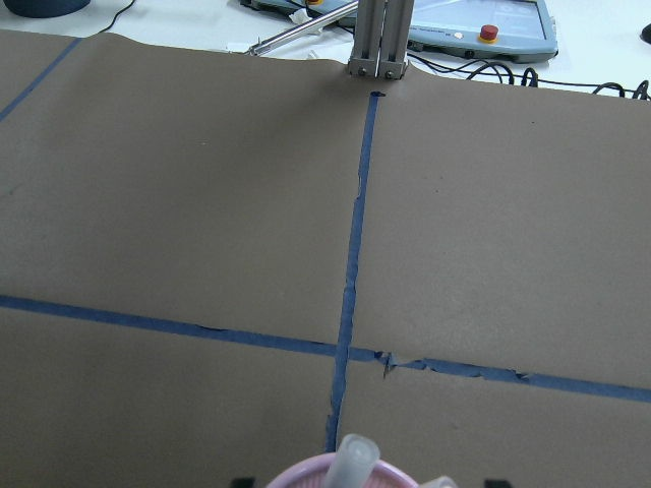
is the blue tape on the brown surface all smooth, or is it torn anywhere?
it's torn and ragged in a few spots.
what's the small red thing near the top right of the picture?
a red push button
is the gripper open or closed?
can't tell for sure from this view
Compute the depth of the point at 355,455 in camera coordinates. Give it in m.
I'd estimate 0.203 m.
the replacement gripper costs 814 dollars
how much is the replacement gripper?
it costs 814 dollars.
